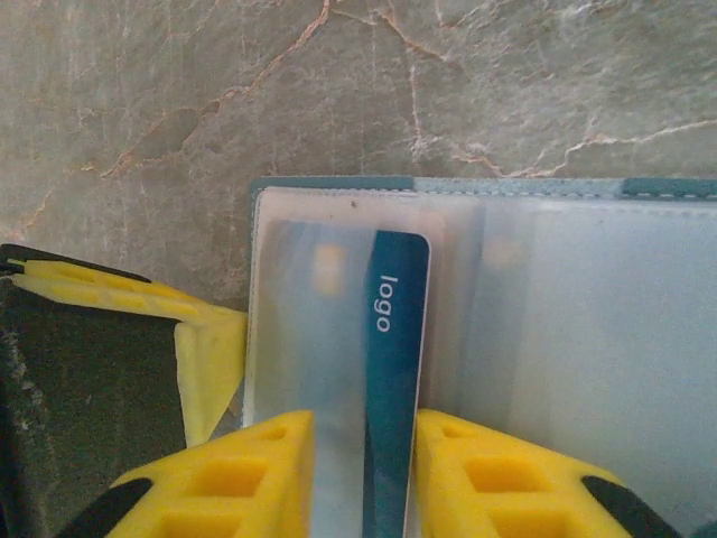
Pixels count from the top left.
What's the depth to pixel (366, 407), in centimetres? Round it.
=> 10
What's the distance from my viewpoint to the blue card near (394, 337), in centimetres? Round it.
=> 10
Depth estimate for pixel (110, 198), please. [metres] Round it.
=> 0.20
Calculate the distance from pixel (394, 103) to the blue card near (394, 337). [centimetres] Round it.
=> 6
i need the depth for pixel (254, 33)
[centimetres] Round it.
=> 14
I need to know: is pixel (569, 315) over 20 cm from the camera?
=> No.
